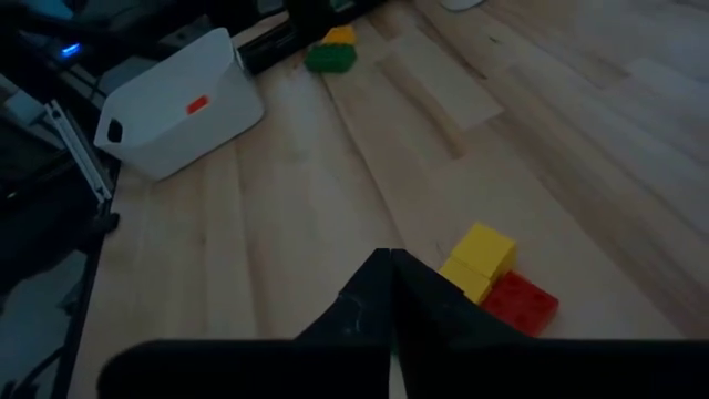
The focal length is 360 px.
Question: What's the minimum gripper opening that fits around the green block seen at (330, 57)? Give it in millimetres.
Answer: 37 mm.

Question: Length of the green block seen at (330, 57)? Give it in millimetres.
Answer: 68 mm.

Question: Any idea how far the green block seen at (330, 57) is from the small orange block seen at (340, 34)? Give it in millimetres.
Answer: 44 mm.

